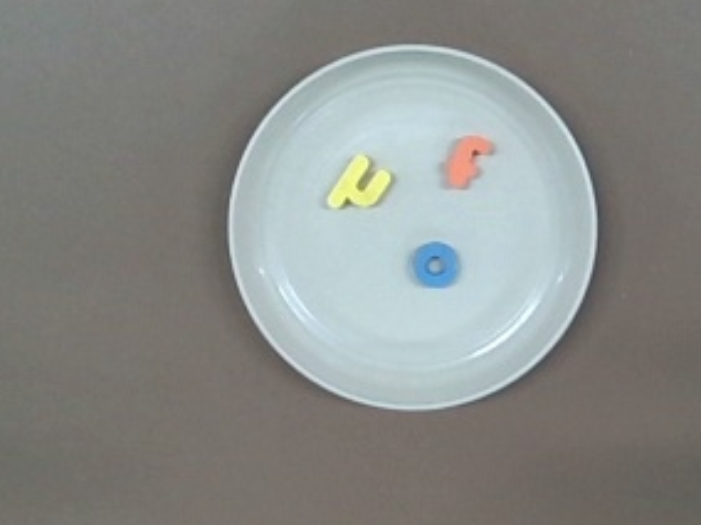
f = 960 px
how wide is the beige plate, more than 40cm? Reply YES or NO.
Answer:
NO
Give the depth of the beige plate relative to the camera.
Answer:
The camera is 54.7cm from the beige plate.
